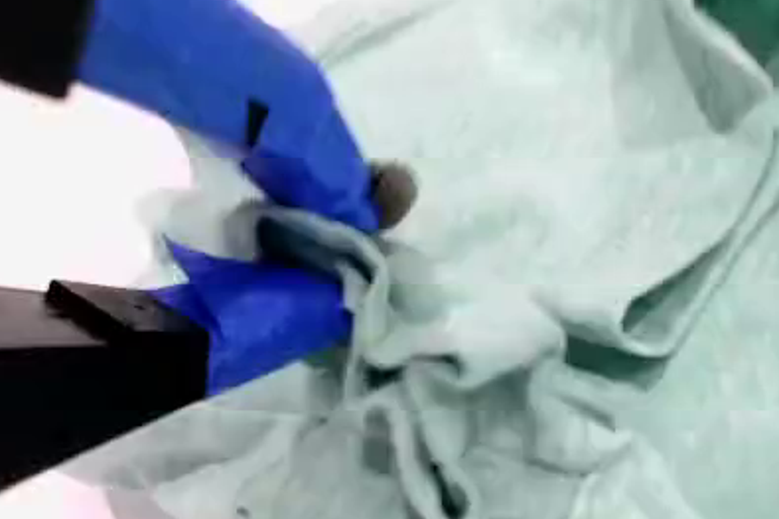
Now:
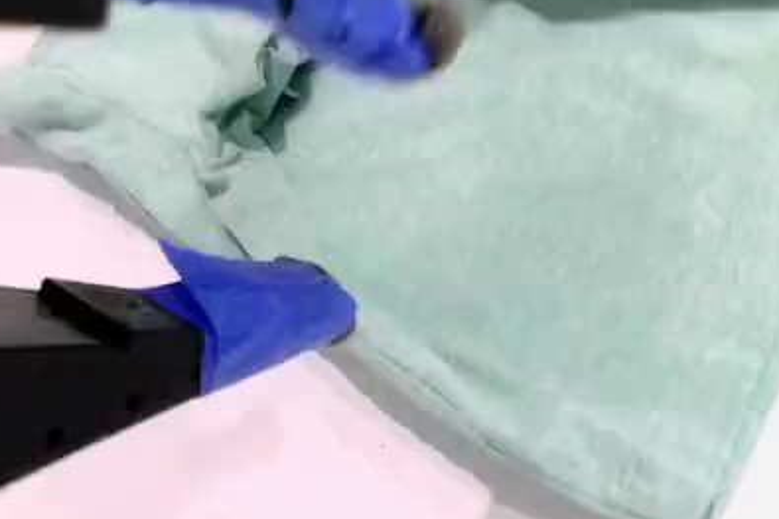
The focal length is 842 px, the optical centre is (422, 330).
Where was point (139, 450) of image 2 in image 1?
out of view
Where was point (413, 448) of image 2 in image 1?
out of view
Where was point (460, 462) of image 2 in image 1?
out of view
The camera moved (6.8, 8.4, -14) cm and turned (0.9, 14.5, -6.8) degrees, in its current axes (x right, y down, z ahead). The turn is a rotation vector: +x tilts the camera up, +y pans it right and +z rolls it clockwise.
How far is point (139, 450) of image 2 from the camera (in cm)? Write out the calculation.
Match in image 1: out of view, so can't triangulate
Depth by eye ≈ 23.5 cm
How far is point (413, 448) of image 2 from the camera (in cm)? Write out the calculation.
Match in image 1: out of view, so can't triangulate
Depth by eye ≈ 20.3 cm
